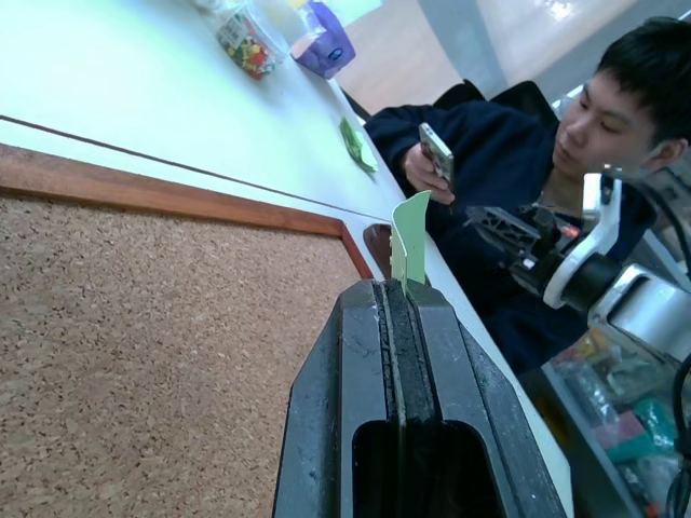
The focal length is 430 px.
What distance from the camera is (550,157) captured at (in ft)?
2.596

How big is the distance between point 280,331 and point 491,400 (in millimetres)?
152

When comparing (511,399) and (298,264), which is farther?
(298,264)

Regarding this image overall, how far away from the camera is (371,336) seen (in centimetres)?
7.0

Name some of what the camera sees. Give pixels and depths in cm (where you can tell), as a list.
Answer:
- phone (435, 151): 68.7 cm
- person (518, 183)

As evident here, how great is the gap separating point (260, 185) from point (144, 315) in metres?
0.159

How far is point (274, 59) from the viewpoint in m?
0.382

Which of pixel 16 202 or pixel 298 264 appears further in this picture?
pixel 298 264

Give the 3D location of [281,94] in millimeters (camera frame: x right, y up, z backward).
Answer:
(-69, 179, -441)

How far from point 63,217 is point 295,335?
114 millimetres

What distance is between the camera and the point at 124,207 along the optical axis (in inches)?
6.51

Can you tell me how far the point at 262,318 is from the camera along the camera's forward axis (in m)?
0.200

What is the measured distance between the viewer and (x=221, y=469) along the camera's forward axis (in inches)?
5.50

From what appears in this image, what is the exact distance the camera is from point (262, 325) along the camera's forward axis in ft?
0.649

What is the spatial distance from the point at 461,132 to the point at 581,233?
0.546 meters

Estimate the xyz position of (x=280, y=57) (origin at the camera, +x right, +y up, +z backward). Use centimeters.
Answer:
(-6.2, 19.0, -38.4)

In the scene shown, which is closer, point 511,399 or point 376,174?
point 511,399

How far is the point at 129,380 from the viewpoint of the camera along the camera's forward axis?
0.427 ft
